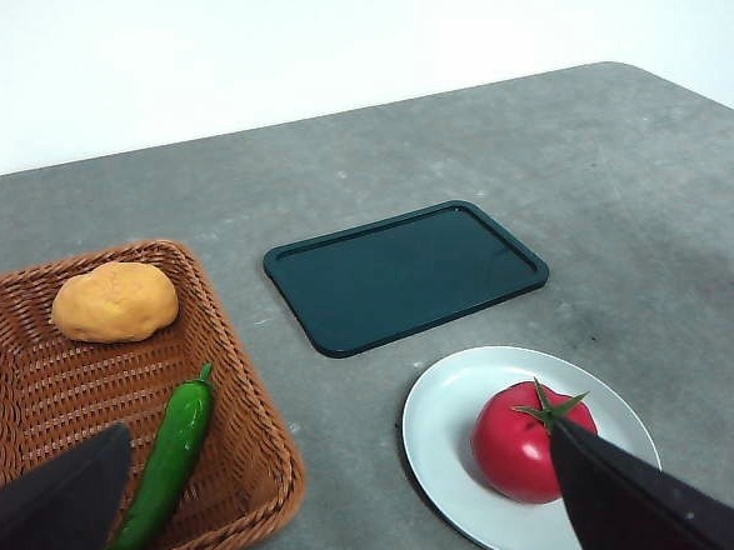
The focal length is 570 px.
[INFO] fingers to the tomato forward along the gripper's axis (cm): 20.7
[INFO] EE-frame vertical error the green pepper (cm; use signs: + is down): 15.6
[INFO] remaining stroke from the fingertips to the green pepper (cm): 20.6
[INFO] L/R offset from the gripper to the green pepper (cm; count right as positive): -11.4
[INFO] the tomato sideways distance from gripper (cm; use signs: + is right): 11.1
